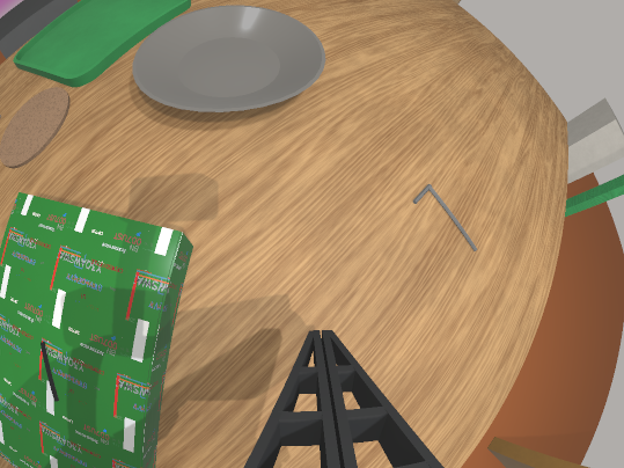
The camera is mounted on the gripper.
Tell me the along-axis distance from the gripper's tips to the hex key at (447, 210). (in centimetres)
Looks like 10.2 centimeters.
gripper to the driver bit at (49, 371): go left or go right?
Left for the driver bit at (49, 371).
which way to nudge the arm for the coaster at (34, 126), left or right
That's left.
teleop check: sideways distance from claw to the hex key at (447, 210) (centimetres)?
That's 11.3 centimeters right.
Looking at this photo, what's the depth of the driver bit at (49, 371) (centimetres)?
The depth is 9.3 centimeters.
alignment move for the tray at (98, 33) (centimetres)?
Go 23.3 centimeters left and 25.3 centimeters up.
